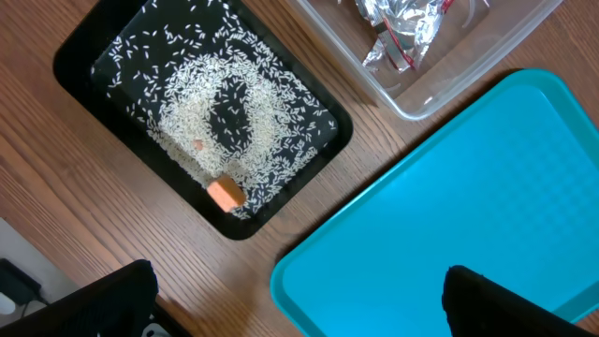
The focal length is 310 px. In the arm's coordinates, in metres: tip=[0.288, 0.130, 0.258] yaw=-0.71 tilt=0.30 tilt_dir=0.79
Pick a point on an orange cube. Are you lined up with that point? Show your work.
Orange cube: at (226, 192)
Where the gripper would land: (295, 162)
Error right in the image ≈ -0.073 m
Error up in the image ≈ -0.027 m
Image right, in the arm's axes = (cos(yaw), sin(yaw)) = (cos(-0.71), sin(-0.71)) = (0.758, -0.652)
Image up, in the arm's axes = (-sin(yaw), cos(yaw)) = (0.652, 0.758)
Move = error right × image right + error up × image up = -0.073 × (0.758, -0.652) + (-0.027) × (0.652, 0.758) = (-0.073, 0.027) m
New position = tip + move = (0.288, 0.130) + (-0.073, 0.027) = (0.215, 0.157) m
Distance to move = √((-0.073)² + 0.027²) = 0.078 m
Lined up (within 0.02 m)? 0.078 ≥ 0.02, so no
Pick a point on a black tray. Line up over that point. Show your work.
Black tray: at (110, 14)
Where the gripper would land: (295, 162)
Error right in the image ≈ -0.188 m
Error up in the image ≈ 0.153 m
Image right, in the arm's axes = (cos(yaw), sin(yaw)) = (cos(-0.71), sin(-0.71)) = (0.758, -0.652)
Image up, in the arm's axes = (-sin(yaw), cos(yaw)) = (0.652, 0.758)
Move = error right × image right + error up × image up = -0.188 × (0.758, -0.652) + 0.153 × (0.652, 0.758) = (-0.043, 0.239) m
New position = tip + move = (0.288, 0.130) + (-0.043, 0.239) = (0.245, 0.369) m
Distance to move = √((-0.043)² + 0.239²) = 0.243 m
Lined up before the move (within 0.02 m)? 0.243 ≥ 0.02, so no
